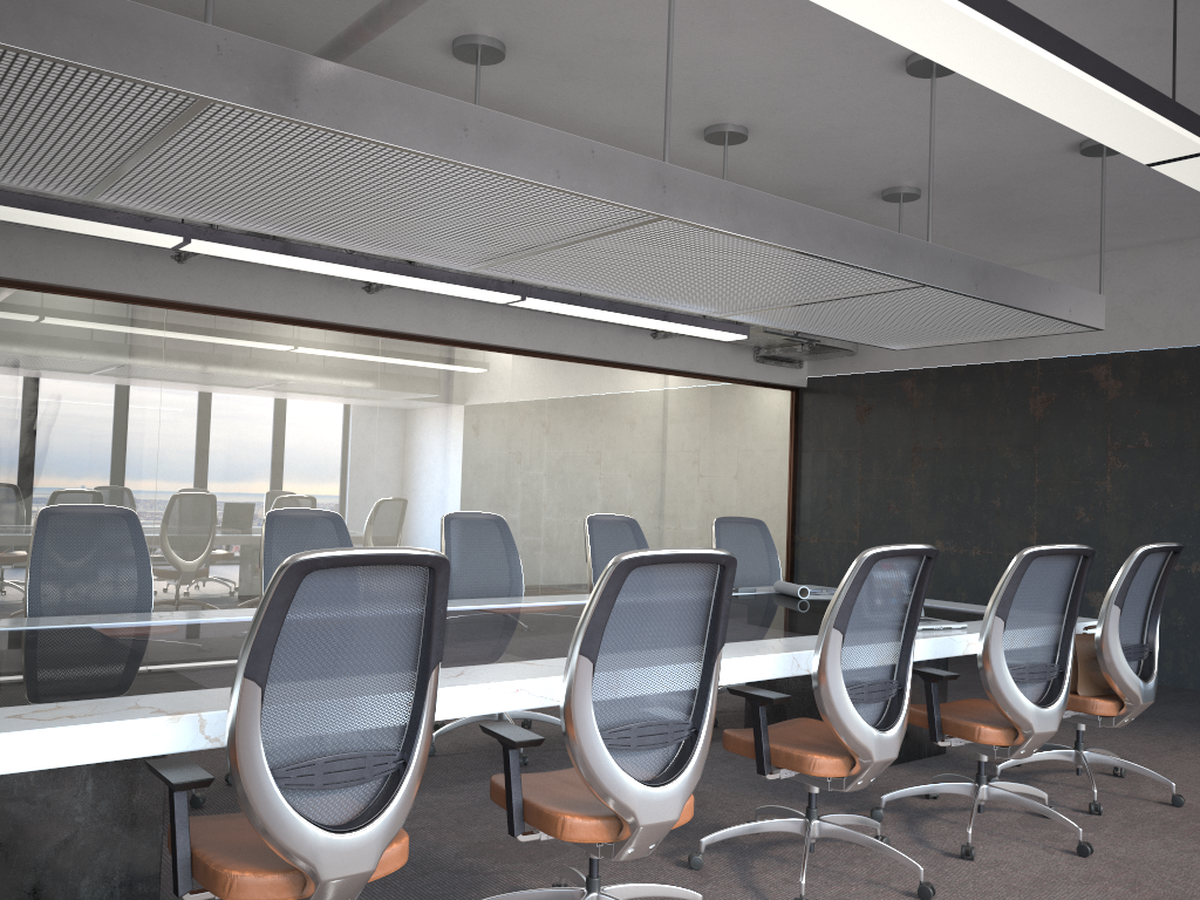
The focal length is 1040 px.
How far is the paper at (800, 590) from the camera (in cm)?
590.5
